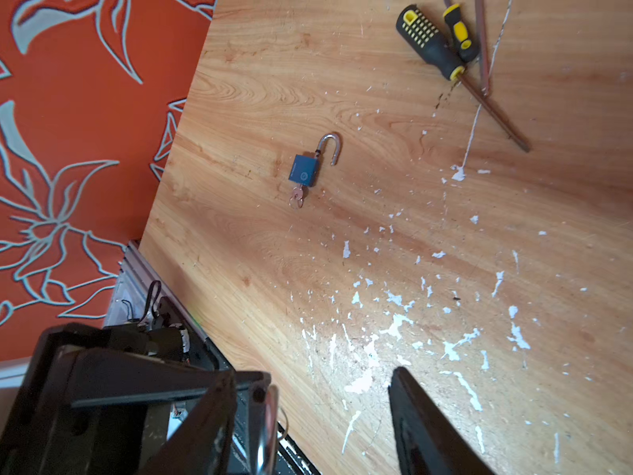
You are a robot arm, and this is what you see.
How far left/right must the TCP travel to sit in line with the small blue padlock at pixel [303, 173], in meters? Left by 0.011 meters
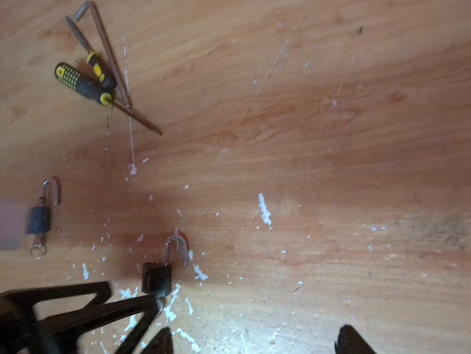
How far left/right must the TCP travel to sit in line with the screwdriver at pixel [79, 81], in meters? Left by 0.220 meters
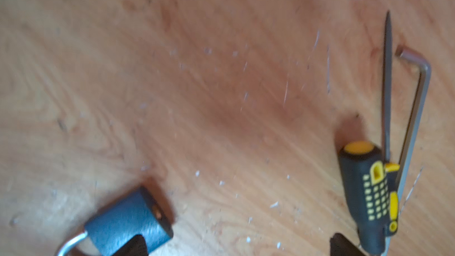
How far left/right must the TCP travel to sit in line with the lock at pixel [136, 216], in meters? Left by 0.058 meters
